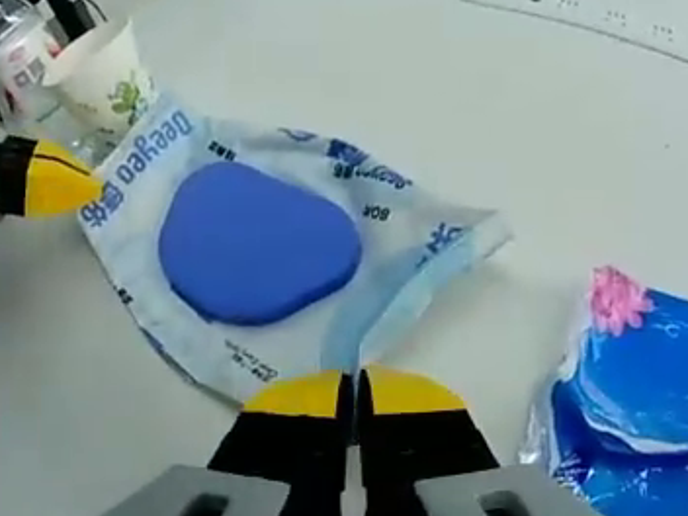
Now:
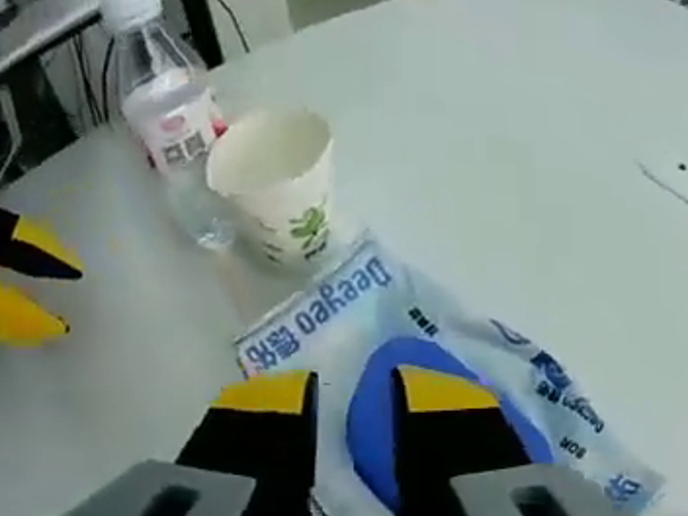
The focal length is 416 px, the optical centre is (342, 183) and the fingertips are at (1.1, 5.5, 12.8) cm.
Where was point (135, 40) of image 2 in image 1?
out of view
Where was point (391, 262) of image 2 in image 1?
[194, 115]
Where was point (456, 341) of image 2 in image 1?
[252, 156]
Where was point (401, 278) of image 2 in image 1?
[202, 125]
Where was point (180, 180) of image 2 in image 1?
[31, 101]
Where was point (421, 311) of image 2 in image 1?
[218, 143]
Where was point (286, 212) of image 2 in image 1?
[101, 89]
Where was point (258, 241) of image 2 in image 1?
[95, 130]
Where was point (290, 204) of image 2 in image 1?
[101, 80]
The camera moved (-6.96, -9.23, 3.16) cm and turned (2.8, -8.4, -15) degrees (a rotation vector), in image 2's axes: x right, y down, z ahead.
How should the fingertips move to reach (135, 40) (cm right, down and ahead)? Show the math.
Match in image 1: out of view, so can't triangulate
Depth: about 18.2 cm
Right of the camera: about -10.4 cm
Down from the camera: about -7.2 cm
From the fingertips = (right, down, depth) - fingertips = (-10.4, -7.2, 18.2) - (1.1, 5.5, 12.8) = (-11.5, -12.7, 5.4) cm
If I closed now, would that point be between the fingertips? no
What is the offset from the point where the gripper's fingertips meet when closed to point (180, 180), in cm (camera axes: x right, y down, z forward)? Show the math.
Match in image 1: (31, 101)
Lens distortion: too large to triangulate
Depth: about 22.3 cm
Right of the camera: about -9.2 cm
Down from the camera: about -0.1 cm
From the fingertips = (right, down, depth) - fingertips = (-9.2, -0.1, 22.3) - (1.1, 5.5, 12.8) = (-10.3, -5.6, 9.5) cm
If I closed now, would that point be between the fingertips? no
